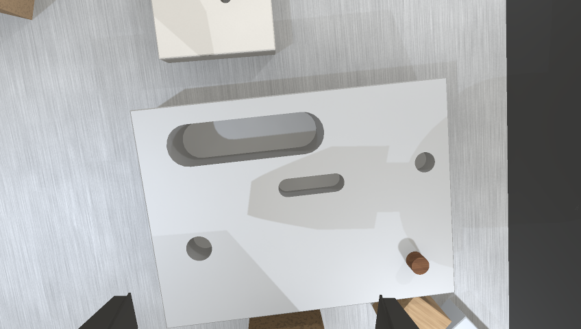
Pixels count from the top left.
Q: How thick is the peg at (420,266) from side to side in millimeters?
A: 9 mm
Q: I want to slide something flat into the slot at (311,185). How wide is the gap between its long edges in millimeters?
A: 9 mm
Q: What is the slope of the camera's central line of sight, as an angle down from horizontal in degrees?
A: 81 degrees
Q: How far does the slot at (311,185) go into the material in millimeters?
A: 13 mm
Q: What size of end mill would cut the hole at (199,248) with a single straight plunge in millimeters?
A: 12 mm
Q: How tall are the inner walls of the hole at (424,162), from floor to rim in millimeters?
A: 10 mm
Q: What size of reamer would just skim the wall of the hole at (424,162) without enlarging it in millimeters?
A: 10 mm
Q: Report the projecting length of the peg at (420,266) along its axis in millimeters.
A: 8 mm
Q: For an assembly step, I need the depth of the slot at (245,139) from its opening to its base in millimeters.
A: 32 mm
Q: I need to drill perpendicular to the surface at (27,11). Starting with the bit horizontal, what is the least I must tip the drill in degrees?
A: 0 degrees
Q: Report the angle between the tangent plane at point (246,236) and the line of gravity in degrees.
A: 90 degrees
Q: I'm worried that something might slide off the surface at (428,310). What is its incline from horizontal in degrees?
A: 0 degrees
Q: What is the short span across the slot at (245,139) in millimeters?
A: 20 mm
